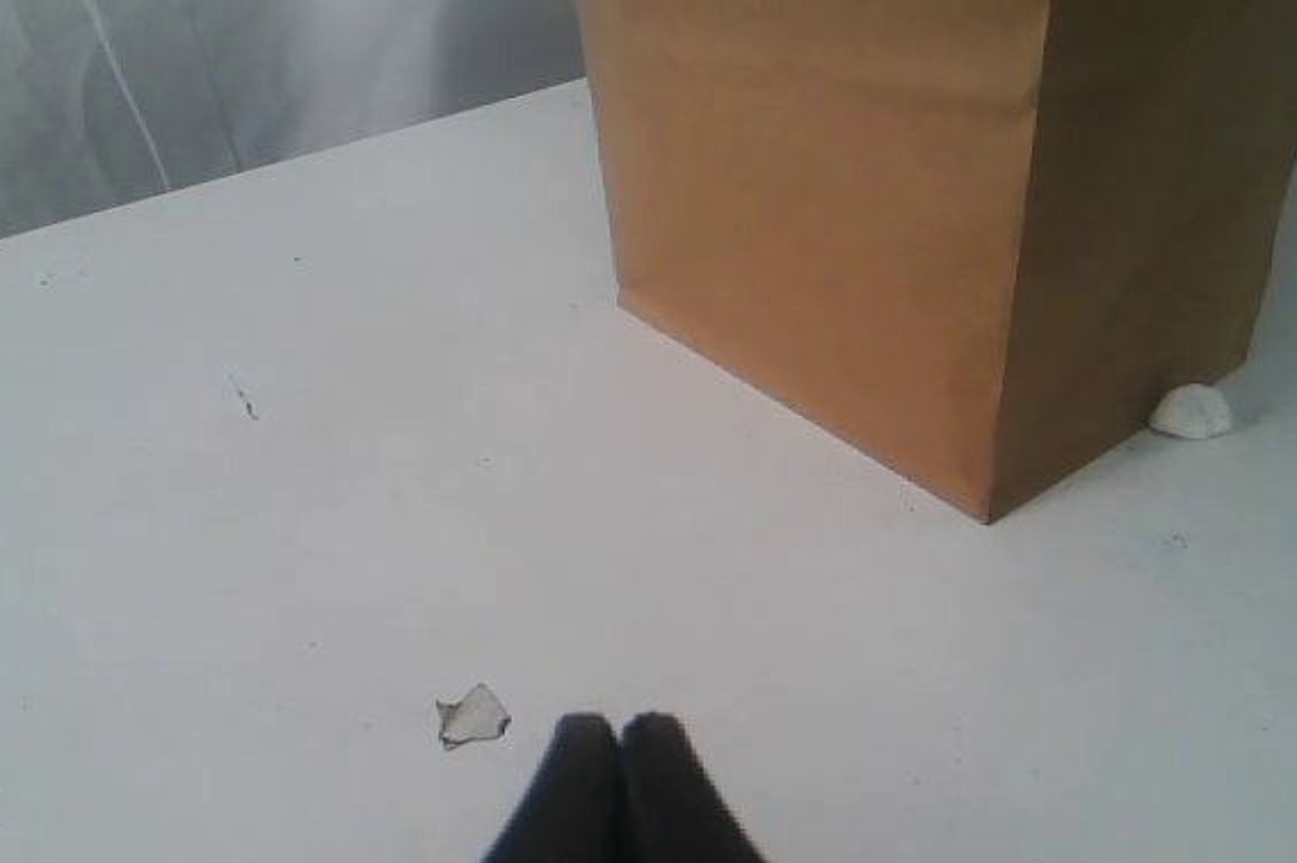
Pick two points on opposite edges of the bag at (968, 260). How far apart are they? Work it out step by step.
True span ≈ 23.7 cm
Endpoints: (617, 260), (1268, 260)
Apparent span = 1268 - 617 = 651 px
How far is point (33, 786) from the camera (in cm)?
32.4
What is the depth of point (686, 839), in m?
0.089
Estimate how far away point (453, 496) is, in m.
0.409
